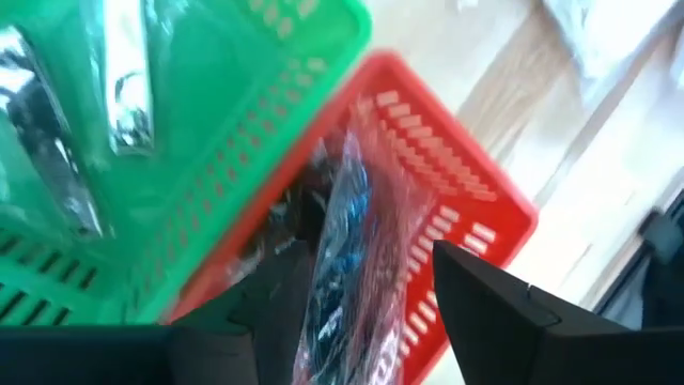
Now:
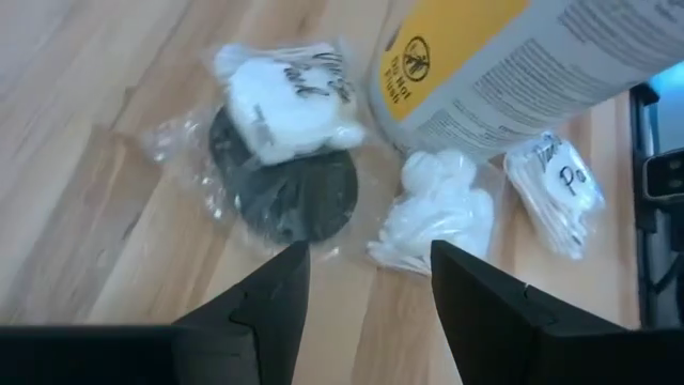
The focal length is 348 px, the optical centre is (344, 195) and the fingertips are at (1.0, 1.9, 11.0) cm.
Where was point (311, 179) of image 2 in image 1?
out of view
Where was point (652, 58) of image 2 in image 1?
out of view
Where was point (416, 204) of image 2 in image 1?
out of view
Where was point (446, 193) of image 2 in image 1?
out of view
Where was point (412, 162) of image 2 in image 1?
out of view
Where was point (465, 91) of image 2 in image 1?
out of view
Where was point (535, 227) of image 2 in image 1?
[678, 48]
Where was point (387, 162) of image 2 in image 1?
out of view
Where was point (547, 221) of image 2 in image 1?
out of view
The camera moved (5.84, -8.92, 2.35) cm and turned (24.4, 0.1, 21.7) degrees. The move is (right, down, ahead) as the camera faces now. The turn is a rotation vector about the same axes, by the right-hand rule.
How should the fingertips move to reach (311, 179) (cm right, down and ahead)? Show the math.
In image 1: out of view, so can't triangulate
Depth ~ 19.3 cm
Right of the camera = (x - centre x) * depth / focal length = (311 - 344) * 19.3 / 348 = -1.8 cm
Down from the camera = (y - centre y) * depth / focal length = (179 - 195) * 19.3 / 348 = -0.9 cm
From the fingertips = (right, down, depth) - fingertips = (-1.8, -0.9, 19.3) - (1.0, 1.9, 11.0) = (-2.8, -2.8, 8.3) cm
Is that point where the fingertips would close? no
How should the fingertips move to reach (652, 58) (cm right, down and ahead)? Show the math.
In image 1: out of view, so can't triangulate
Depth ~ 12.5 cm
Right of the camera ~ 11.2 cm
Down from the camera ~ -5.0 cm
From the fingertips = (right, down, depth) - fingertips = (11.2, -5.0, 12.5) - (1.0, 1.9, 11.0) = (10.2, -6.9, 1.5) cm
Is that point where the fingertips would close? no
